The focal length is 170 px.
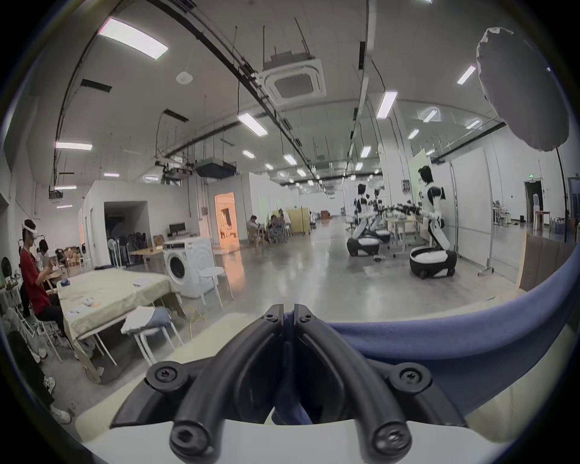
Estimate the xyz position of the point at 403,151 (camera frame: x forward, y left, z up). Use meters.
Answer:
(4.689, -3.917, 2.836)

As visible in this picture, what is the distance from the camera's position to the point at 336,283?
2.470 metres

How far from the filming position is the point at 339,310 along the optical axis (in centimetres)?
171.4

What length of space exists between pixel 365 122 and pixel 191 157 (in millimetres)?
7569

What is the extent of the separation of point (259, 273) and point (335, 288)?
1.634 metres

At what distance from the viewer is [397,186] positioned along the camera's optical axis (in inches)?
195.67

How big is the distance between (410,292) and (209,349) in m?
2.140

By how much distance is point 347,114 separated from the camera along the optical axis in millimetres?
5878

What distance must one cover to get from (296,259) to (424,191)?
312.6 centimetres

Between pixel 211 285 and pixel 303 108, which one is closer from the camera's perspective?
pixel 211 285

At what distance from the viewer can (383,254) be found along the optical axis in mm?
3461

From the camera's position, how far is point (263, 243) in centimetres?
680.6

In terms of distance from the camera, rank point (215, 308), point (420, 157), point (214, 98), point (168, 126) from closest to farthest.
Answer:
1. point (215, 308)
2. point (420, 157)
3. point (214, 98)
4. point (168, 126)

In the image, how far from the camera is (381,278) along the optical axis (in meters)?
2.279

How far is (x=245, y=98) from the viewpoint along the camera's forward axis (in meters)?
4.454

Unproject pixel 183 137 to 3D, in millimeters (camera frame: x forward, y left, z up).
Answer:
(5989, 4797, 4292)

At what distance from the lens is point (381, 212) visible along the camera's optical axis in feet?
10.910

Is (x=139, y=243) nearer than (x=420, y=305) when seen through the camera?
No

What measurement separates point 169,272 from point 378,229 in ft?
17.534

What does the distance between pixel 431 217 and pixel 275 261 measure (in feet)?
11.013

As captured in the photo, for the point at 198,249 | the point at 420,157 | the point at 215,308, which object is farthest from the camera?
the point at 420,157

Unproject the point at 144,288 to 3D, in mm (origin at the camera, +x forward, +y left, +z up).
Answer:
(1098, 1280, -486)

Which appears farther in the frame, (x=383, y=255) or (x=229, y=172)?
(x=229, y=172)
